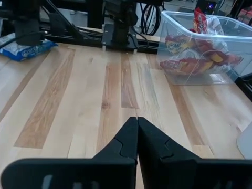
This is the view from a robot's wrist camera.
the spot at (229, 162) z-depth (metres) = 0.035
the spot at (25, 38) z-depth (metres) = 0.374
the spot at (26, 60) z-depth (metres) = 0.487
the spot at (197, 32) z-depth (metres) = 0.443
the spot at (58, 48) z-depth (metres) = 0.563
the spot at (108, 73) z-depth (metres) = 0.489
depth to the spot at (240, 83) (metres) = 0.535
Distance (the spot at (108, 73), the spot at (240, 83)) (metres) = 0.406
